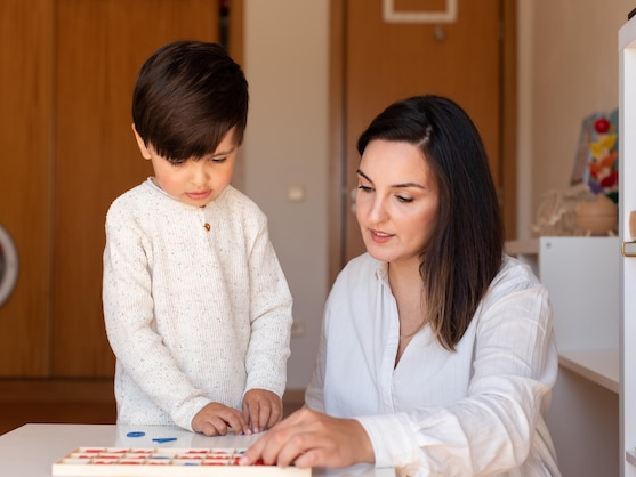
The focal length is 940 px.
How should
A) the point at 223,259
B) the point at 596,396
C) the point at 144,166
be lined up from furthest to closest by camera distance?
the point at 144,166
the point at 596,396
the point at 223,259

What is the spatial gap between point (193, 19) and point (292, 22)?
0.52m

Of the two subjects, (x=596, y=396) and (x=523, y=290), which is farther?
(x=596, y=396)

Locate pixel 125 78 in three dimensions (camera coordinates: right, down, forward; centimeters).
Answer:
(-101, -84, 491)

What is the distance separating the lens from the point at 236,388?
1508 millimetres

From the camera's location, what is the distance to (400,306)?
4.93ft

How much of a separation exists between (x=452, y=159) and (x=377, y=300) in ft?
0.92

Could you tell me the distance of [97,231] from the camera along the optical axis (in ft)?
16.3

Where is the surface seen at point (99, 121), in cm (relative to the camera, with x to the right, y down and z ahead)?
(-115, -62, 495)

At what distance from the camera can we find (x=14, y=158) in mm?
4992

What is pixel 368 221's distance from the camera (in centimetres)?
135

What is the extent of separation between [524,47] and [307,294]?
1702mm

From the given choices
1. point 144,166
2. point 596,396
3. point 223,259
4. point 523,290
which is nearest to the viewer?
point 523,290

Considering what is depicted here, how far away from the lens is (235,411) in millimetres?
1307

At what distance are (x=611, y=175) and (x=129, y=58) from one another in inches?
112

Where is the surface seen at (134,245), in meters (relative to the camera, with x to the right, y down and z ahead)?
(-0.28, 0.01, 1.44)

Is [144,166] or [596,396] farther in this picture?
[144,166]

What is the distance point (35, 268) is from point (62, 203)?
0.37 meters

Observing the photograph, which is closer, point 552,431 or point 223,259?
point 223,259

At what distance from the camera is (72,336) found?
5.00 m

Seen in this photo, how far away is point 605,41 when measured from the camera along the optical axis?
3.15 m

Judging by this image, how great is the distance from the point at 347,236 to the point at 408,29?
112 centimetres

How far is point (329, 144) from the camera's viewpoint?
16.1 ft
